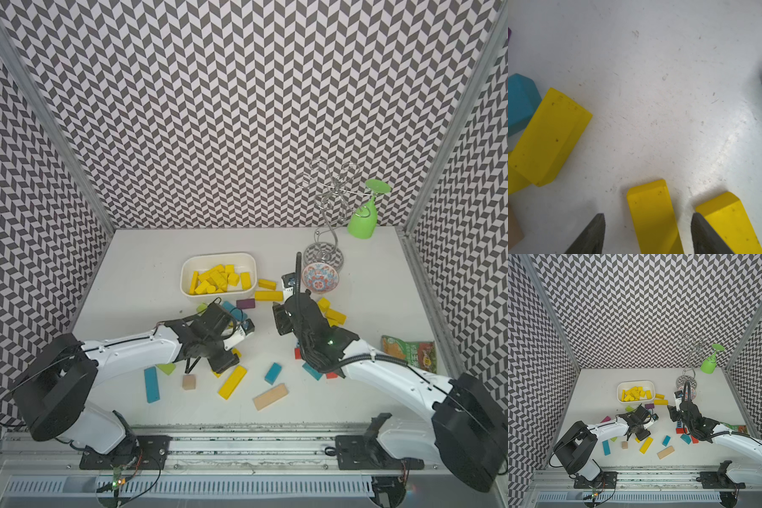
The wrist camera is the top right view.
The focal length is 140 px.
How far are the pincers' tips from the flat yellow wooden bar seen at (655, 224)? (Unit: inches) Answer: 0.5 inches.
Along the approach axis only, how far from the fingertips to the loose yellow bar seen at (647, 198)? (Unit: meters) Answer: 0.006 meters.
